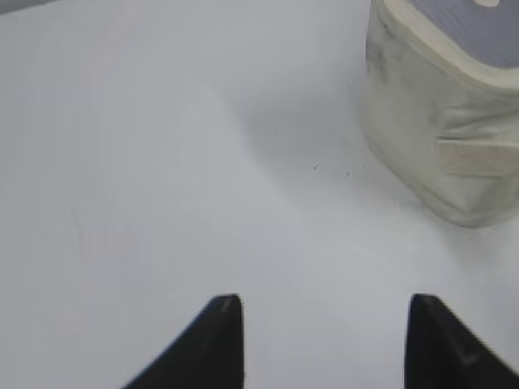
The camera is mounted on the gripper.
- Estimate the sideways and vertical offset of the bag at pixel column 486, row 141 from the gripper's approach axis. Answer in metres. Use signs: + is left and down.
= -0.111, 0.037
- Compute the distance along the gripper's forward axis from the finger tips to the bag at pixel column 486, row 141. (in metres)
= 0.263
